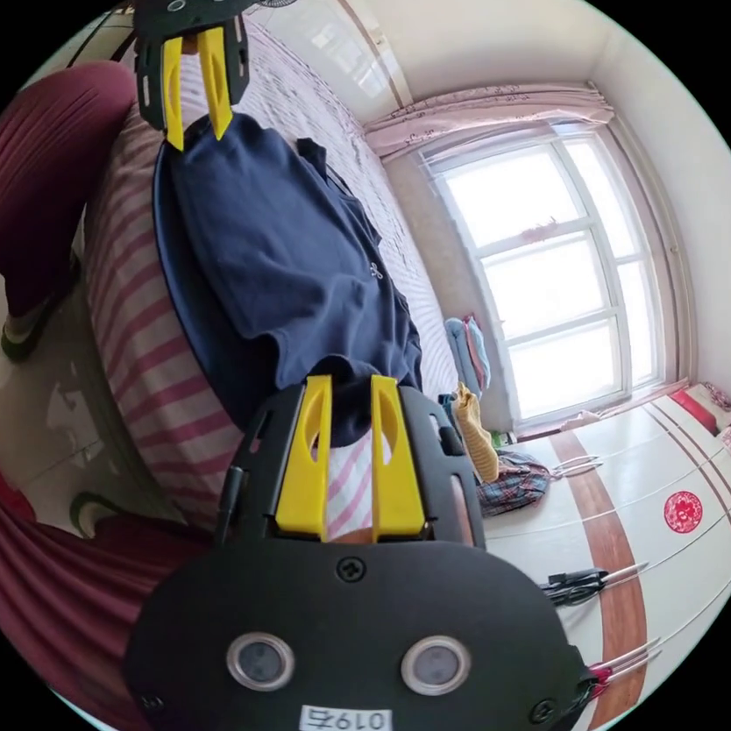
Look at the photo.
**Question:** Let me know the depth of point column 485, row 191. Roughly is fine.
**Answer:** 184 centimeters

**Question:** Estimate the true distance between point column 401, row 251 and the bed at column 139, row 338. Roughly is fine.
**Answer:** 110 centimeters

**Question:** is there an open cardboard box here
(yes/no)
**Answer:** no

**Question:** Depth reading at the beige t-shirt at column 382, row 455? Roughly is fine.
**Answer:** not visible

